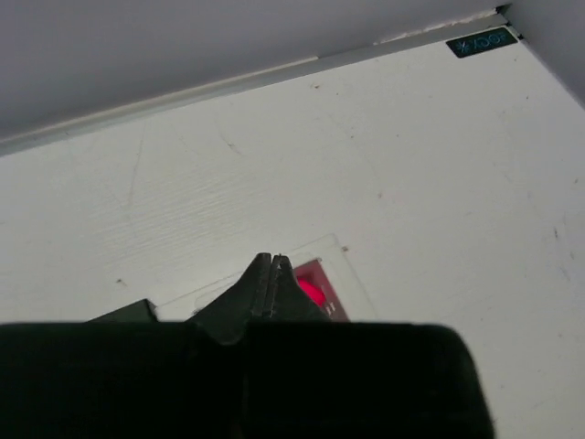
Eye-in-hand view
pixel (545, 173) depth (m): 0.41
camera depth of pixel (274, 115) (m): 0.41
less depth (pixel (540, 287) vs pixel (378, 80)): pixel (540, 287)
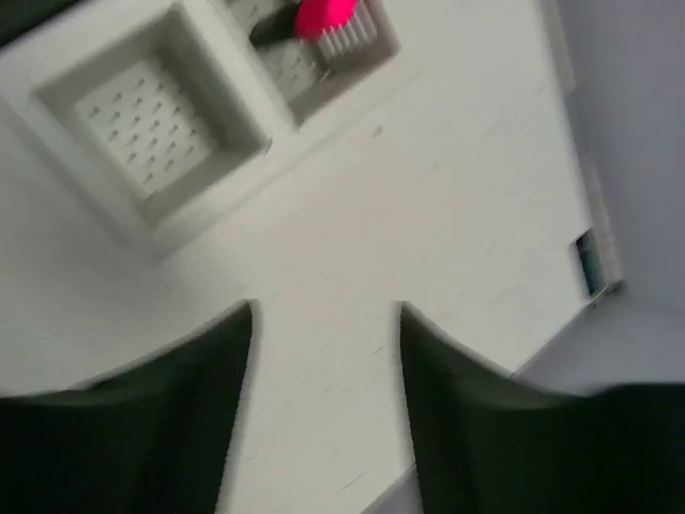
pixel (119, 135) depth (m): 0.29
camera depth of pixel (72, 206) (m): 0.30
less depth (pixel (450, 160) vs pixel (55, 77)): pixel (55, 77)
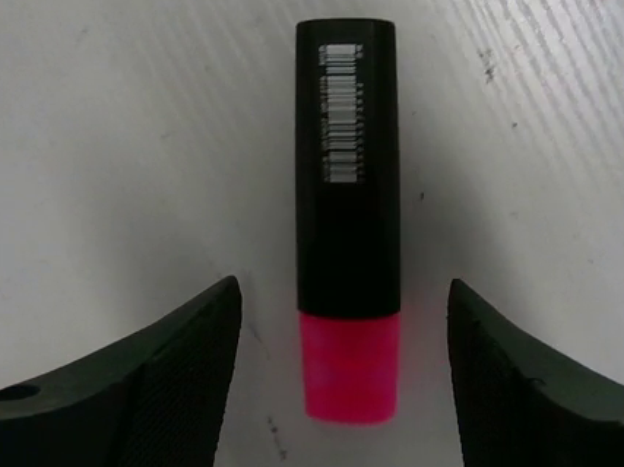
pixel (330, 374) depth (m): 0.15
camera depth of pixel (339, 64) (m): 0.13
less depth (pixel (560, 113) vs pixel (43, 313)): pixel (560, 113)
